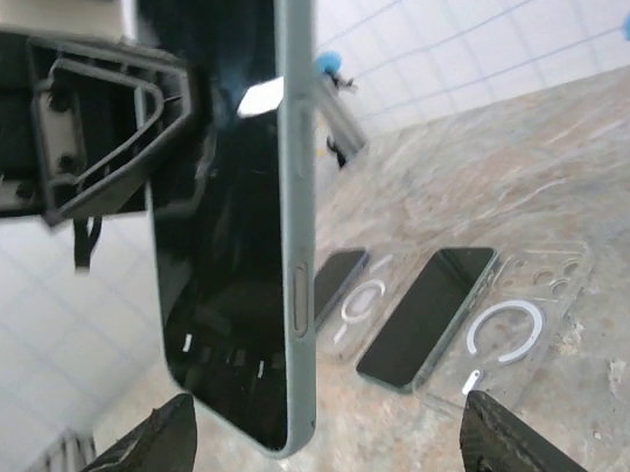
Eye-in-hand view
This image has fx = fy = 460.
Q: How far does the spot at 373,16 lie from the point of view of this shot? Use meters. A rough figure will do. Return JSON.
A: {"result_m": 0.71}
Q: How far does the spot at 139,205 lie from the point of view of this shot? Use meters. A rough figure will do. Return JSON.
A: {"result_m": 0.18}
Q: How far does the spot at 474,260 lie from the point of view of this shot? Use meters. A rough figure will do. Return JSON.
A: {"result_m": 0.39}
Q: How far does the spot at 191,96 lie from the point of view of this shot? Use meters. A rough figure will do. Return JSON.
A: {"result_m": 0.13}
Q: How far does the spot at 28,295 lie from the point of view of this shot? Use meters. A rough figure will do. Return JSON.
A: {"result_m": 0.68}
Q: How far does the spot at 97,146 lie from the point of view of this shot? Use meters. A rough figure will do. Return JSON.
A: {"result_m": 0.17}
